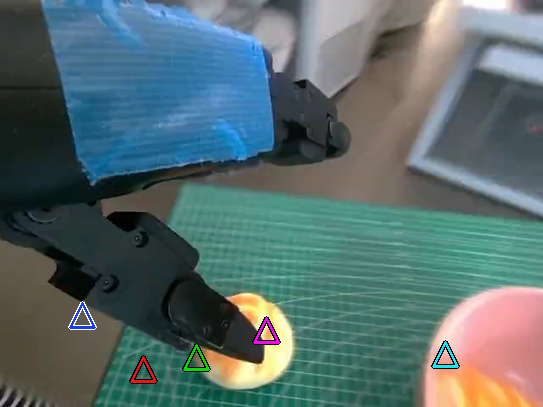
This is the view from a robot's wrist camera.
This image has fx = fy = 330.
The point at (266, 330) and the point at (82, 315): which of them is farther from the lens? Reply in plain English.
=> Farther: the point at (82, 315)
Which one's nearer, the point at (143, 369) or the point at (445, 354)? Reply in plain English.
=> Should be the point at (445, 354).
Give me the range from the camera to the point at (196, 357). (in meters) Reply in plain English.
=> It's 0.220 metres away.
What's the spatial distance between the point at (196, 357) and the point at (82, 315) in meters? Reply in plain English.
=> Straight line: 0.785 metres.
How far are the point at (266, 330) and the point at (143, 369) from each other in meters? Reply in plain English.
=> Best guess: 0.093 metres.
